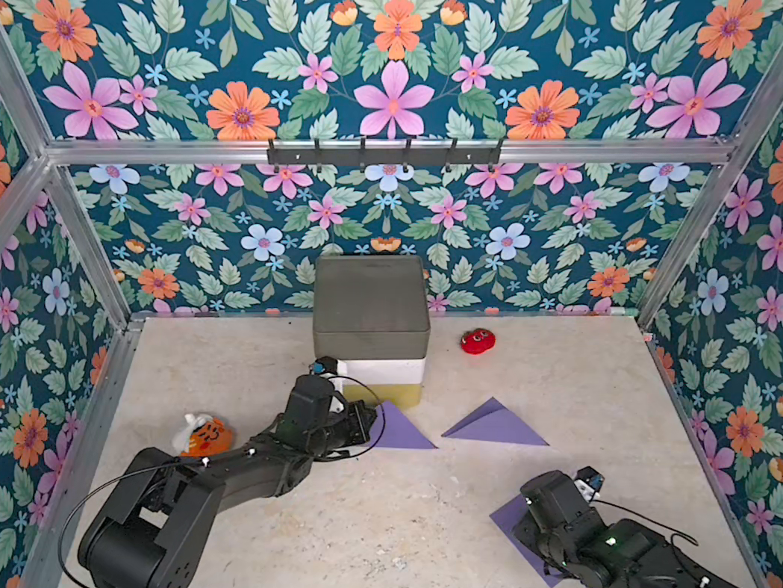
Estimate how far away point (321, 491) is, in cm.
95.4
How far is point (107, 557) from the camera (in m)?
0.49
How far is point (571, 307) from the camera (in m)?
1.26
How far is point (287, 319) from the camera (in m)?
1.24
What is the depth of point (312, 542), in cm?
90.3
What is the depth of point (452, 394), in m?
1.09
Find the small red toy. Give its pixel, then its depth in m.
(480, 341), 1.141 m
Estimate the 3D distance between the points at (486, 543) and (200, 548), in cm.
54.7
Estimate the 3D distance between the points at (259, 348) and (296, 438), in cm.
45.8
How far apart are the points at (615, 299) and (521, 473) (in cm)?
51.7
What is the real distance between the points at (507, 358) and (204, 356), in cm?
64.5
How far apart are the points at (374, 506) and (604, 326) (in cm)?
68.2
